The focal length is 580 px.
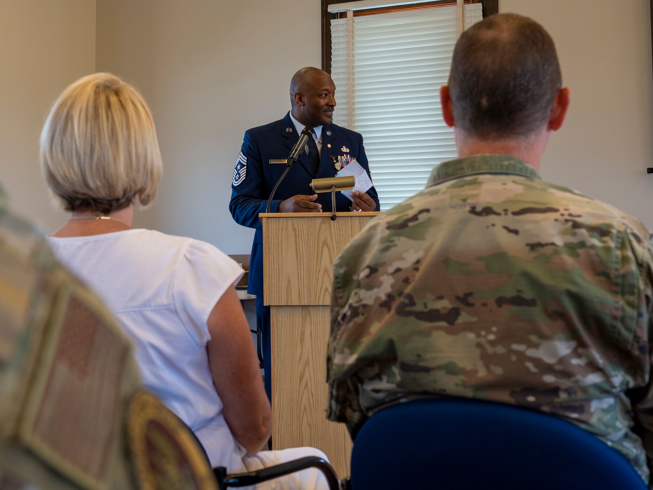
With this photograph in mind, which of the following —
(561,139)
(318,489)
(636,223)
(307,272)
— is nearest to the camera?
(636,223)

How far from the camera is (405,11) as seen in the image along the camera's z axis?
414cm

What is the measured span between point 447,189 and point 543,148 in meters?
0.24

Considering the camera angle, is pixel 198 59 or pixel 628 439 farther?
pixel 198 59

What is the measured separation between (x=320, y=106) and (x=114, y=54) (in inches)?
100

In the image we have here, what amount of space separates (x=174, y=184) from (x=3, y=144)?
1222 mm

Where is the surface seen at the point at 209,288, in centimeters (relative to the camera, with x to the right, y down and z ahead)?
(-21, 8, 105)

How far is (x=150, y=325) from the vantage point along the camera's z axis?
1034mm

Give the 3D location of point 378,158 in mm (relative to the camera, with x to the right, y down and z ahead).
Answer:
(374, -623, 4221)

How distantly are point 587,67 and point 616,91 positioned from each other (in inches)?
9.5

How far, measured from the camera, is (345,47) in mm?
4247

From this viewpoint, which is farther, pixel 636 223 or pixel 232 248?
pixel 232 248

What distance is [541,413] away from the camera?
0.83 m

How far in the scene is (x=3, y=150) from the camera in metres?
3.87

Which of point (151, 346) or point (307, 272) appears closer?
point (151, 346)

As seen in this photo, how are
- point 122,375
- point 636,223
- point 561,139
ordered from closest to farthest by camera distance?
point 122,375, point 636,223, point 561,139

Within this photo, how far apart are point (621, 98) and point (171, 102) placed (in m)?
3.24

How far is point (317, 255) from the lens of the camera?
2.26 m

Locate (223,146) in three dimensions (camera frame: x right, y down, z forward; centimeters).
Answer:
(-80, -76, 448)

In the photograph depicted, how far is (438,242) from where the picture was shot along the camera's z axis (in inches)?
38.0

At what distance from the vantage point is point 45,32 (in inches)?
168

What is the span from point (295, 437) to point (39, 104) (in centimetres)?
328

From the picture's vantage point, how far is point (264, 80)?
4.38 meters
